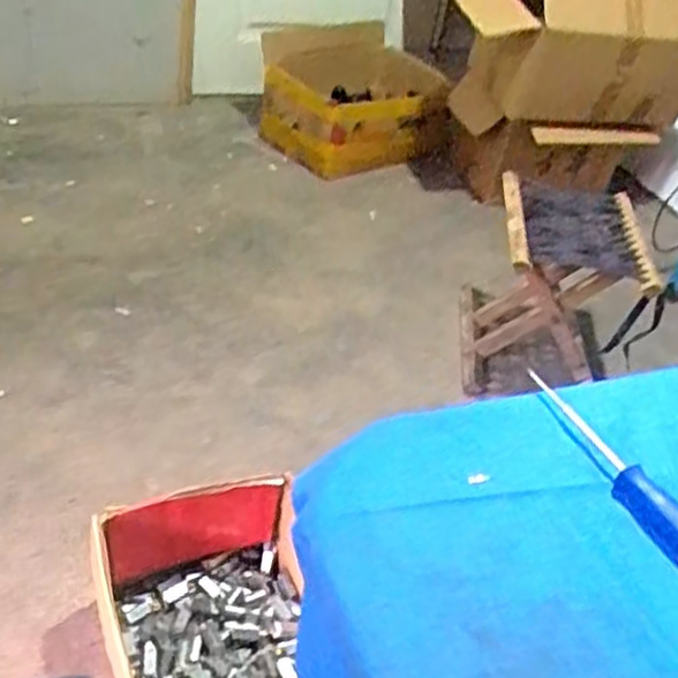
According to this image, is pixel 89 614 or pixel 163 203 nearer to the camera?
pixel 89 614

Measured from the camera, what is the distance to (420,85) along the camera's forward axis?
223.6 centimetres

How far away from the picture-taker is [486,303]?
5.661 ft

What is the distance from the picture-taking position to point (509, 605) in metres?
0.433

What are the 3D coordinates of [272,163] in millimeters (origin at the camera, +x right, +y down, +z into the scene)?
(-175, -463, 2145)

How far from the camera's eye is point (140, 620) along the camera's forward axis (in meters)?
1.046

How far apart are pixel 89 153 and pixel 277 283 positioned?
2.393ft

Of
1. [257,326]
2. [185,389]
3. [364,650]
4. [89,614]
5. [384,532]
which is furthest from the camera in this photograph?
[257,326]

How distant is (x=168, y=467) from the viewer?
4.135ft

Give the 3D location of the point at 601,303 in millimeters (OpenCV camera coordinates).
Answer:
(613, -82, 1897)

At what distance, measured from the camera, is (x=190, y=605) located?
3.508ft

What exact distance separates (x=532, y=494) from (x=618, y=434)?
0.361 ft

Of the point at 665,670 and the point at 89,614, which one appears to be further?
the point at 89,614

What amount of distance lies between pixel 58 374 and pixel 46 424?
0.116m

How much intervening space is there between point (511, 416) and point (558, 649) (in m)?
0.168

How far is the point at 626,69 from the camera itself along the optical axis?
193.8cm

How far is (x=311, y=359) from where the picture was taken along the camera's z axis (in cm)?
153.0

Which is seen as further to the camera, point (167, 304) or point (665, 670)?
point (167, 304)

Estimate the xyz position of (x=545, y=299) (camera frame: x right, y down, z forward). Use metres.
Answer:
(0.392, -0.075, 1.538)

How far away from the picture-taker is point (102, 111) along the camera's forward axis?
7.193 feet

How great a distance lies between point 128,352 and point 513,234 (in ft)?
2.378

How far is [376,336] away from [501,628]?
4.072ft

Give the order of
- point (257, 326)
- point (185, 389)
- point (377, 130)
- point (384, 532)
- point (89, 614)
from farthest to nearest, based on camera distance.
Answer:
point (377, 130), point (257, 326), point (185, 389), point (89, 614), point (384, 532)
